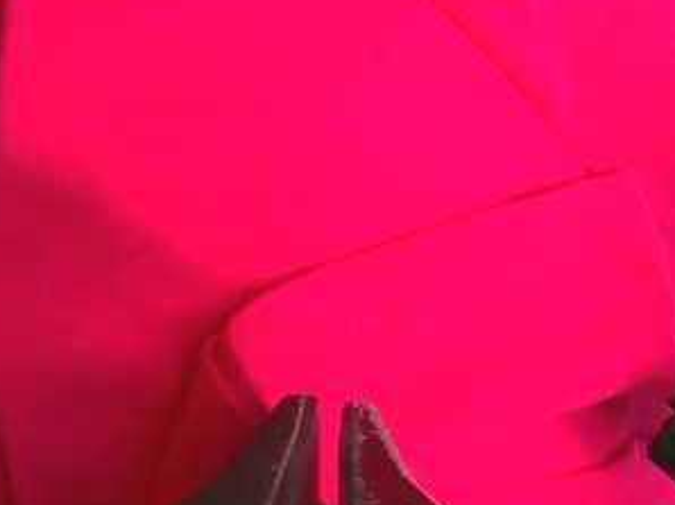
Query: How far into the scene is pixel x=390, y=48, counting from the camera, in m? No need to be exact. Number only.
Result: 0.19
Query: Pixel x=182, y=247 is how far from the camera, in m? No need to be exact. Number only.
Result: 0.16
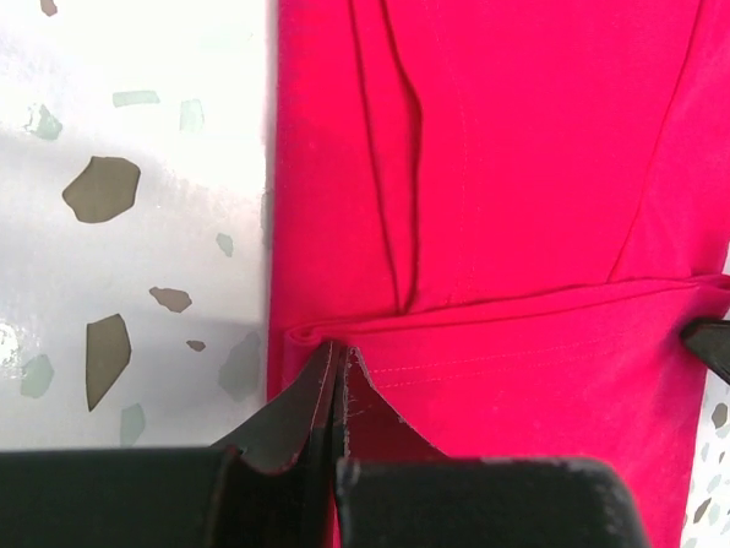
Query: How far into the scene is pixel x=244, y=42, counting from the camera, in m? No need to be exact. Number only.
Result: 0.13
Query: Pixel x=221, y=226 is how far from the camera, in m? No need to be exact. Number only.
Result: 0.13
